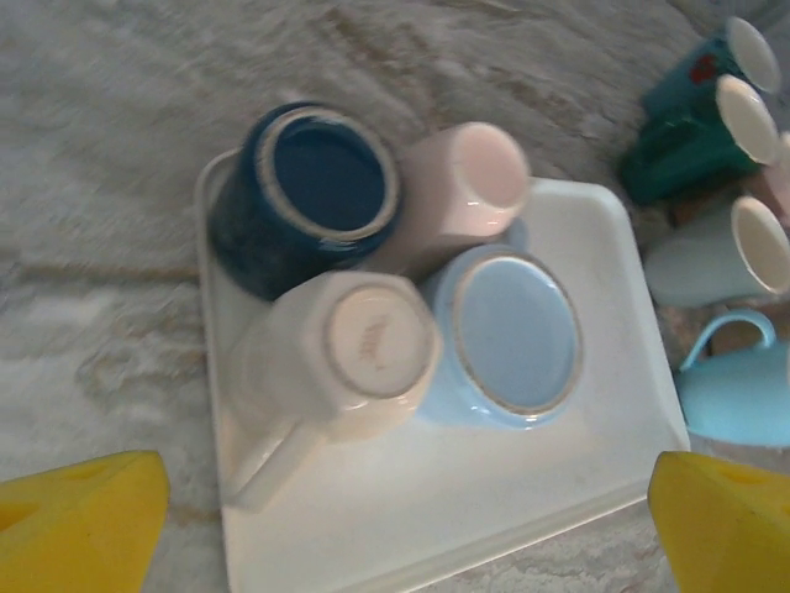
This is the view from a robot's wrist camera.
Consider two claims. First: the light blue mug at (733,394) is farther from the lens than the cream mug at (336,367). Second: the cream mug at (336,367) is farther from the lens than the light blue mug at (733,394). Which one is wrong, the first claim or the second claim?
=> the second claim
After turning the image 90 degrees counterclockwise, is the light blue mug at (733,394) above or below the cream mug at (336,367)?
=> above
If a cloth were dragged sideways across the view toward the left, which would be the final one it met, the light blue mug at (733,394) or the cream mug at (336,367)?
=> the cream mug
